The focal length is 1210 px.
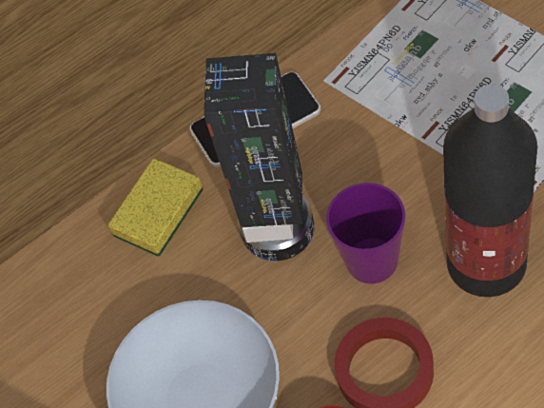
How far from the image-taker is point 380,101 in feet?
4.817

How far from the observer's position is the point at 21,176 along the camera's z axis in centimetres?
224.7

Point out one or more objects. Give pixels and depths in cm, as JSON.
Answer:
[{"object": "sponge", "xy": [155, 206], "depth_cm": 140.4}, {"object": "bottle", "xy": [489, 195], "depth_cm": 113.3}]

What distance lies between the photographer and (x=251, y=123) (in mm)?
1152

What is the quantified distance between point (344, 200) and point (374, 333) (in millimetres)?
146

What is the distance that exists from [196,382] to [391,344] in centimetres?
21.5

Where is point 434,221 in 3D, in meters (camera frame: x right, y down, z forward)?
(0.184, 0.019, 1.374)

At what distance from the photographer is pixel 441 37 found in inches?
59.23

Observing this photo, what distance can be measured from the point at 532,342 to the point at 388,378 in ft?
0.516

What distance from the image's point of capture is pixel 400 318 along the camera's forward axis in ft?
4.327

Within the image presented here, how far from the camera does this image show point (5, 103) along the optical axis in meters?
2.340

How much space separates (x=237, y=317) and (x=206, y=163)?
23.4 cm

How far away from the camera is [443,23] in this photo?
1515 millimetres

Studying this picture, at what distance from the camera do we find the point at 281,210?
1.293 m

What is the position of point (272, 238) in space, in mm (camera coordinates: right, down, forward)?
(1, 38, 1345)
